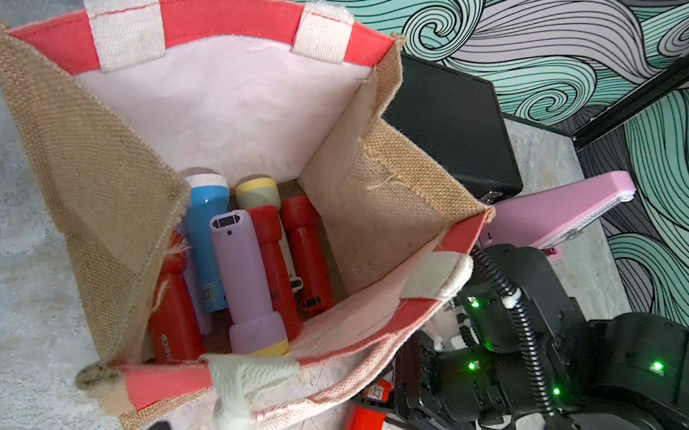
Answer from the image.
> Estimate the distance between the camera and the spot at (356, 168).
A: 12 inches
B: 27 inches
A
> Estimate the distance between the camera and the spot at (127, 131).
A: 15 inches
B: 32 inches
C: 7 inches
C
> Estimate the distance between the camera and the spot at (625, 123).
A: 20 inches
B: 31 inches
B
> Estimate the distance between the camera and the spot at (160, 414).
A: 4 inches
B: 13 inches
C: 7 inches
B
